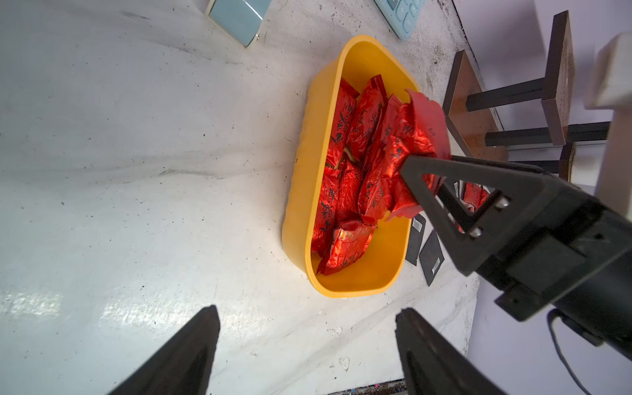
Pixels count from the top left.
Input: How should I move, left or right, to get my gripper in line with the red sachet near (352, 233)? Tell me briefly.
Output: I'd say right.
Input: How far ahead along the tool axis is the red tea bag near (328, 200) from the TCP? I need it in centimetres. Tell me briefly.
Output: Estimated 16.4 centimetres.
Input: In this wrist-cam shot, is the red tea bag near (328, 200) on the left or the right side of the fingers? Tell me briefly.
Output: From what I can see, right.
